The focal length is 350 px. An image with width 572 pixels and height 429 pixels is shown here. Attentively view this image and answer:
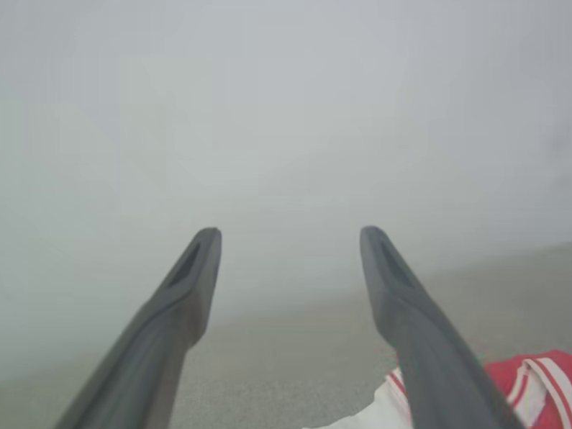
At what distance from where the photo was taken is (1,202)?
1.690 feet

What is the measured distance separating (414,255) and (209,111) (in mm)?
463

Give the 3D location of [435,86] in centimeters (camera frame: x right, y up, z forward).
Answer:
(25.6, 22.1, 59.0)

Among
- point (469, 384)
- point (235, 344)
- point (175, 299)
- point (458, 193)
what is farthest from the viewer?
point (458, 193)

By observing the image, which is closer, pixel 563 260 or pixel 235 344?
pixel 235 344

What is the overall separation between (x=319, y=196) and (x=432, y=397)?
553 mm

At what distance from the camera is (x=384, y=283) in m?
0.082

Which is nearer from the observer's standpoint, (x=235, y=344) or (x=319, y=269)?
(x=235, y=344)

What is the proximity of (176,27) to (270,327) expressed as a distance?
0.426 metres

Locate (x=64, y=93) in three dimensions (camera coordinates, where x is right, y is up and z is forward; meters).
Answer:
(-0.306, 0.167, 0.489)

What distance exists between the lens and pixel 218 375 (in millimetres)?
370

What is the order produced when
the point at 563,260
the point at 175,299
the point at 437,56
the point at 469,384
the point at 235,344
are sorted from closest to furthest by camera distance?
the point at 469,384 < the point at 175,299 < the point at 235,344 < the point at 563,260 < the point at 437,56

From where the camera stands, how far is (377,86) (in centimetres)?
57.0

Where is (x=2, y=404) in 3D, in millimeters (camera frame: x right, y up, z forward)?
(-314, -211, 385)

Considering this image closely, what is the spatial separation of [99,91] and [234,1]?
228mm

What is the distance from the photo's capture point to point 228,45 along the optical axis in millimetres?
511

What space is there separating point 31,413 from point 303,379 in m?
0.286

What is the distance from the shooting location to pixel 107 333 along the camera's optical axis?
2.002 ft

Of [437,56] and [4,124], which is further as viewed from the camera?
[437,56]

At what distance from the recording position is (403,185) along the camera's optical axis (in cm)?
63.5

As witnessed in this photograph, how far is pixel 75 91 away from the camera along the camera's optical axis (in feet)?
1.609

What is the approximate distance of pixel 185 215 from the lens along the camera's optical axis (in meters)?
0.573

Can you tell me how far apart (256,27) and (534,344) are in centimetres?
52.8
